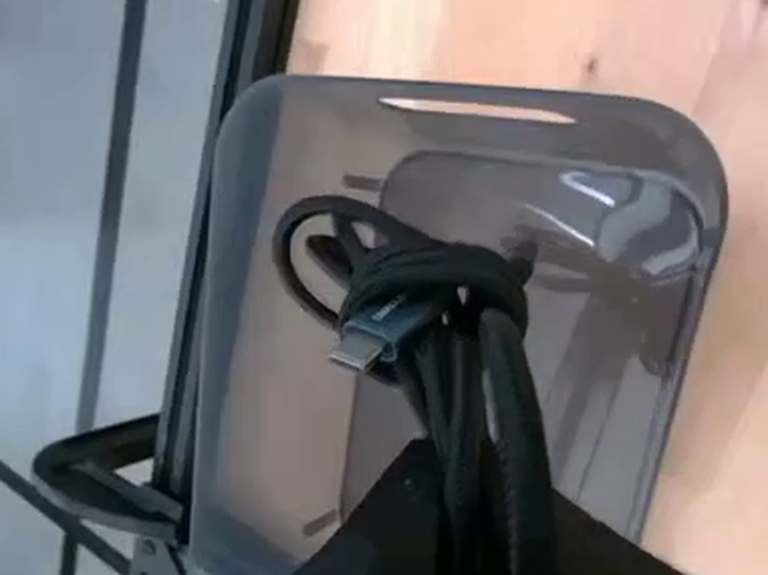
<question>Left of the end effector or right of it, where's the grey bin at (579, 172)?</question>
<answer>right</answer>
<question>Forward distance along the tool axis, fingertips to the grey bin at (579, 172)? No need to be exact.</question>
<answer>5in</answer>
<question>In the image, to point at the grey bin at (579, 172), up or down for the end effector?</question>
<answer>up</answer>
